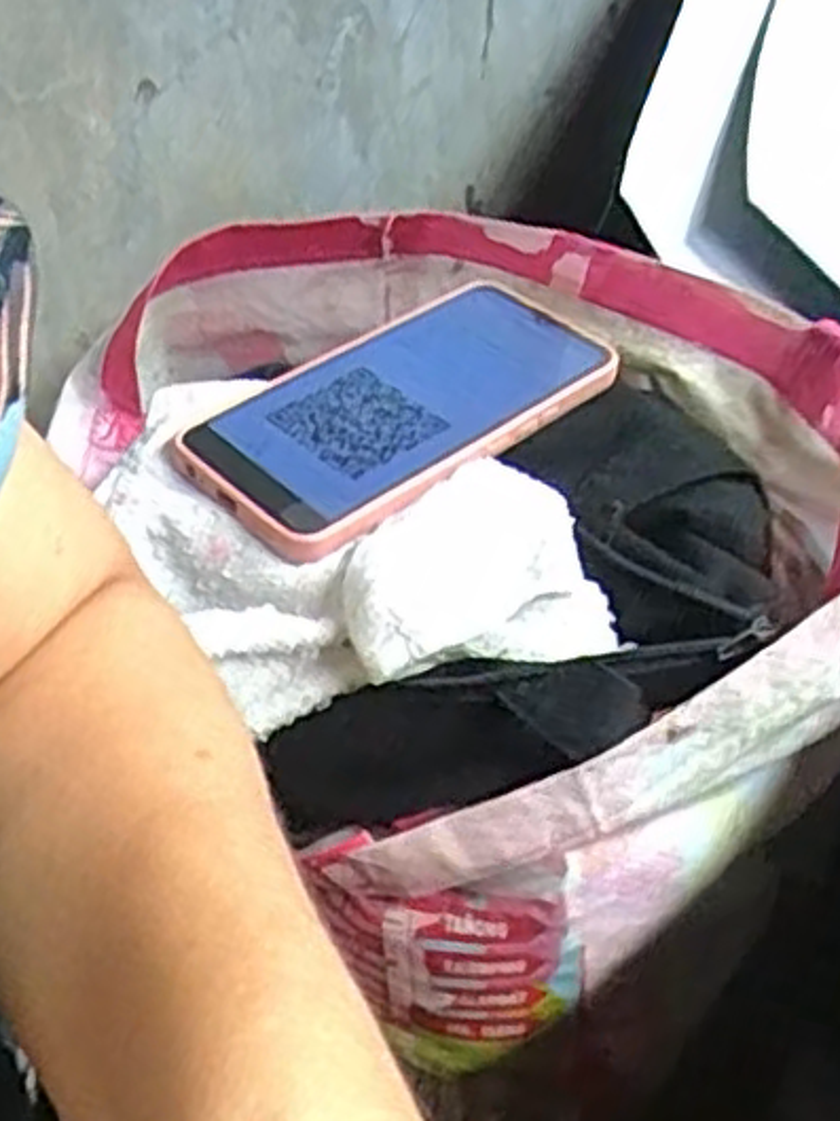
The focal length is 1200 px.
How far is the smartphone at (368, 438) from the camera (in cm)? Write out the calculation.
Opposite edges: (230, 509), (567, 323)
Real span across the line of sight ~ 14.4 cm
Span in pixels = sqrt((567 - 230)**2 + (509 - 323)**2) = 385 px
Distance = focal length * real span / span in pixels = 1200 * 14.4 / 385 = 44.9 cm
